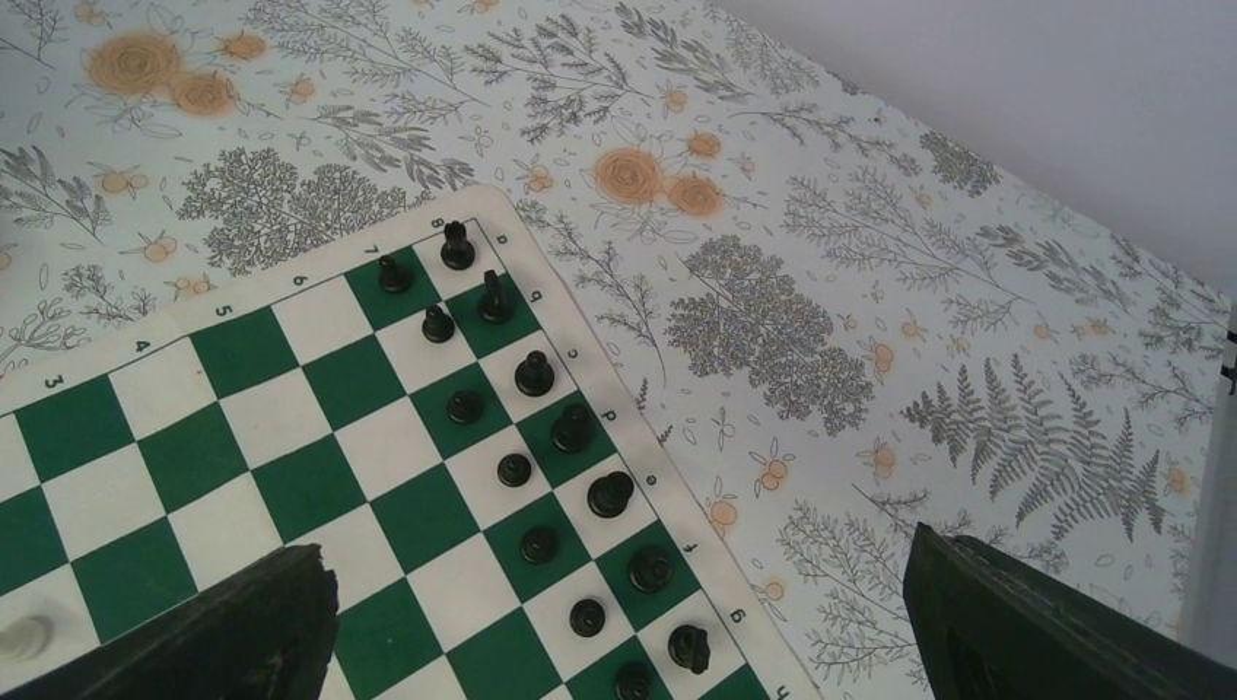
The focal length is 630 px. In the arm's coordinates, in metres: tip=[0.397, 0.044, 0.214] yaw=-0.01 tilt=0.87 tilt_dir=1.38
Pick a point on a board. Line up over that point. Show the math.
Board: pixel (238, 430)
Where the gripper would land: (549, 606)
Error right in the picture: about -0.145 m
Error up in the picture: about 0.074 m
Picture right, in the arm's axes = (cos(yaw), sin(yaw)) = (cos(-0.01), sin(-0.01)) = (1.000, -0.010)
Picture up, in the arm's axes = (-sin(yaw), cos(yaw)) = (0.010, 1.000)
Move = error right * picture right + error up * picture up = -0.145 * (1.000, -0.010) + 0.074 * (0.010, 1.000) = (-0.144, 0.075) m
Goal = tip + move = (0.397, 0.044) + (-0.144, 0.075) = (0.253, 0.119) m
Distance to move = sqrt((-0.144)^2 + 0.075^2) = 0.162 m
Already lined up (within 0.02 m)? 0.162 >= 0.02, so no
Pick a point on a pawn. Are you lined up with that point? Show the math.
Pawn: pixel (435, 327)
Where the gripper would land: (549, 606)
Error right in the picture: about -0.062 m
Error up in the picture: about 0.126 m
Picture right, in the arm's axes = (cos(yaw), sin(yaw)) = (cos(-0.01), sin(-0.01)) = (1.000, -0.010)
Picture up, in the arm's axes = (-sin(yaw), cos(yaw)) = (0.010, 1.000)
Move = error right * picture right + error up * picture up = -0.062 * (1.000, -0.010) + 0.126 * (0.010, 1.000) = (-0.061, 0.127) m
Goal = tip + move = (0.397, 0.044) + (-0.061, 0.127) = (0.336, 0.171) m
Distance to move = sqrt((-0.061)^2 + 0.127^2) = 0.141 m
Lined up (within 0.02 m)? 0.141 >= 0.02, so no
